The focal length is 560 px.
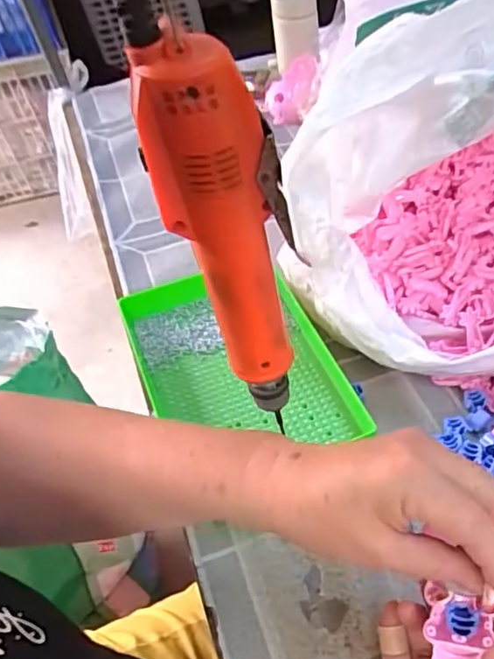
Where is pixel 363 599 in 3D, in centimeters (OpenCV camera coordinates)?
(7.7, 18.1, 34.4)

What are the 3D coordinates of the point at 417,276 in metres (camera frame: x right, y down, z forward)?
(0.157, -0.047, 0.505)

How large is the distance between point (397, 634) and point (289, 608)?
0.285 feet

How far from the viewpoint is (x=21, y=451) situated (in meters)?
0.335

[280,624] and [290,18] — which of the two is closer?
[280,624]

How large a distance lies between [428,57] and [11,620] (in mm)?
443

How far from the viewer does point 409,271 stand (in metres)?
0.500

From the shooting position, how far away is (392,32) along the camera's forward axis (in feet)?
1.383

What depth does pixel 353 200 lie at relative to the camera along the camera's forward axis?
1.583 feet

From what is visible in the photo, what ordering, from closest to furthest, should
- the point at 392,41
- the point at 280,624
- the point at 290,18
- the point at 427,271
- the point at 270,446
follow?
1. the point at 270,446
2. the point at 280,624
3. the point at 392,41
4. the point at 427,271
5. the point at 290,18

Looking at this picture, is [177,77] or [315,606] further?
[315,606]

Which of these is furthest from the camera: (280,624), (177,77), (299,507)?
(280,624)

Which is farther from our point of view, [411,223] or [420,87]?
[411,223]

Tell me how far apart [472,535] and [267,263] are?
15.8cm

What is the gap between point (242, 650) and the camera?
340mm

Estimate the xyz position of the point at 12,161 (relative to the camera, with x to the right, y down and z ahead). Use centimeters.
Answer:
(-77.2, -54.7, 229.3)

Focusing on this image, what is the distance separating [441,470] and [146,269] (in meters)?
0.493

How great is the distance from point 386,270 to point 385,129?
0.113 meters

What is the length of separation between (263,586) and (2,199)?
2.245 m

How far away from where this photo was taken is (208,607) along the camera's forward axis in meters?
0.364

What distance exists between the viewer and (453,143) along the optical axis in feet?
1.387

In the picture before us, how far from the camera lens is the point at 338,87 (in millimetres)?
427

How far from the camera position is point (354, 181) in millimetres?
477
